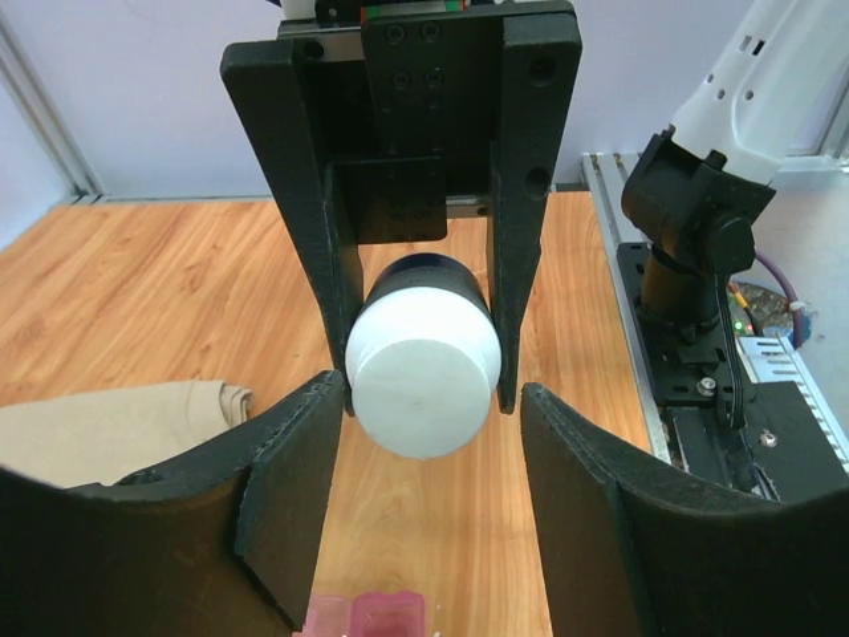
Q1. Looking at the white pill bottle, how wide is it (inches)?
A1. 1.9

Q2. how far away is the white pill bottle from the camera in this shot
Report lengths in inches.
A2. 5.4

